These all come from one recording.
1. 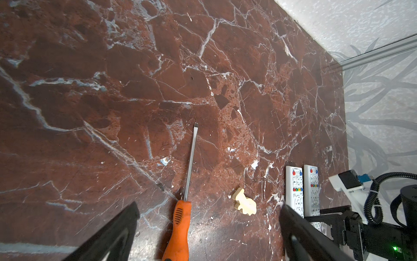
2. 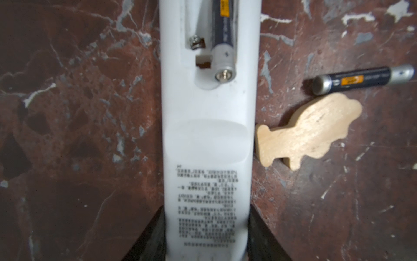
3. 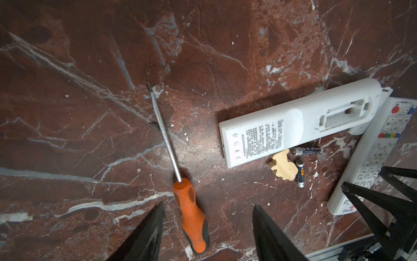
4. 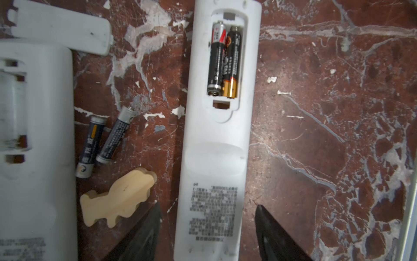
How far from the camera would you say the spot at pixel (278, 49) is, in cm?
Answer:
about 12.3 cm
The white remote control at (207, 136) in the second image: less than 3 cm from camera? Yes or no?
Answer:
no
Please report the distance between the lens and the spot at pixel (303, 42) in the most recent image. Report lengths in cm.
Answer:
about 12.5 cm
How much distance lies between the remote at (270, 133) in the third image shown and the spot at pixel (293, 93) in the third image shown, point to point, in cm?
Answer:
about 5.1 cm
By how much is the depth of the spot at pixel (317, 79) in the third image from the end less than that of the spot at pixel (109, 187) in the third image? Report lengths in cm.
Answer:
7.4 cm
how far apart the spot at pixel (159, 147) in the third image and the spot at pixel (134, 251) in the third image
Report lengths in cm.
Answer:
about 9.4 cm
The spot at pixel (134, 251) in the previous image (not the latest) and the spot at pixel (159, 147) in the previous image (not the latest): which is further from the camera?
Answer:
the spot at pixel (159, 147) in the previous image (not the latest)
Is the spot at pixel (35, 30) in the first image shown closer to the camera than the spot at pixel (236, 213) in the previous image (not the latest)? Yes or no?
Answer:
yes
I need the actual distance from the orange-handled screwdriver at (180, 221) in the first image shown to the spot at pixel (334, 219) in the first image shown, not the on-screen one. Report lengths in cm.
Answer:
about 31.0 cm
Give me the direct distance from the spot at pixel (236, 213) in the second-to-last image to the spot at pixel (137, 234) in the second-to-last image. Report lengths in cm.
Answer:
about 17.7 cm
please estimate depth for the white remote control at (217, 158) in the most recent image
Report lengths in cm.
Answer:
about 10.2 cm
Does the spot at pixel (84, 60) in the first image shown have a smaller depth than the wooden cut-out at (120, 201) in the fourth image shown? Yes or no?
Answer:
no
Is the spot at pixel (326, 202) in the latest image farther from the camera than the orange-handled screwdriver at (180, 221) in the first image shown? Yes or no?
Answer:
no
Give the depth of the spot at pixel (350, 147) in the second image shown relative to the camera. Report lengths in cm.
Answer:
about 8.8 cm
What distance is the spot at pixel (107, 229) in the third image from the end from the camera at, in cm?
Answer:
about 10.6 cm
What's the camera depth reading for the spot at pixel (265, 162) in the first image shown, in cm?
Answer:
about 29.7 cm
